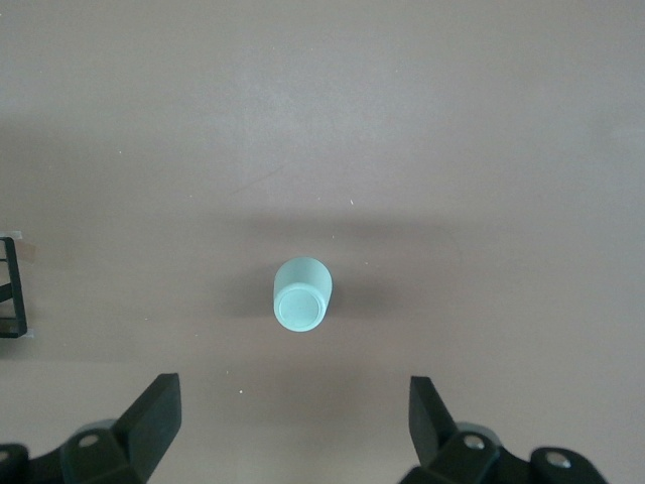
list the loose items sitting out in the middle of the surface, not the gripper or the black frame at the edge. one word cup
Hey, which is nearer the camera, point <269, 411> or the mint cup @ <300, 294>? the mint cup @ <300, 294>
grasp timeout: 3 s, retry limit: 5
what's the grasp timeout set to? The grasp timeout is 3 s.
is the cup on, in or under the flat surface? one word on
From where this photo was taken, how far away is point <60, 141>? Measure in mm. 464 mm
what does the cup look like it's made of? It looks like plastic.
